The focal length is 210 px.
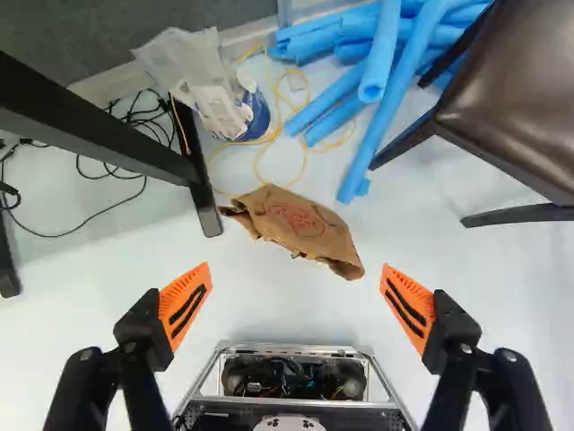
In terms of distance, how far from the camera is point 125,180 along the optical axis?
0.81 m

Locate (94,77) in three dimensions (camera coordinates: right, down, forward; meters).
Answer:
(-0.673, -0.489, 0.689)

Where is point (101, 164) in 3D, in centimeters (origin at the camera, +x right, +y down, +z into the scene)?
(-74.6, -22.7, 80.9)

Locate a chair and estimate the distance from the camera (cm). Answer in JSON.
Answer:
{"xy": [520, 99], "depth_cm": 38.4}

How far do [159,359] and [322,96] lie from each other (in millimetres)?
824

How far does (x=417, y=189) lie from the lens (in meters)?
0.82

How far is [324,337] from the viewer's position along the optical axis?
31.99 inches

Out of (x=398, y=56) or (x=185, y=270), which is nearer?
(x=398, y=56)

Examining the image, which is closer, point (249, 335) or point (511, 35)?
point (511, 35)

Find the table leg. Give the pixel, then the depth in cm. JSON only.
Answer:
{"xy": [199, 193], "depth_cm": 75.8}

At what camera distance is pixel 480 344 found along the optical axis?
818 millimetres

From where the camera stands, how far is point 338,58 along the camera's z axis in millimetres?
812

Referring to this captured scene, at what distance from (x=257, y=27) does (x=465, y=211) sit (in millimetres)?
1001

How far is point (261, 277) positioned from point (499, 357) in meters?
0.76

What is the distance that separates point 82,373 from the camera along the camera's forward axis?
0.295ft

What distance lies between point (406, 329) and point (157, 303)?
0.519 feet

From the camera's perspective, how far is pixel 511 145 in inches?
15.56

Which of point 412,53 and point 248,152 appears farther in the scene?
point 248,152

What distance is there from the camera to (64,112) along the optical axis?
293mm
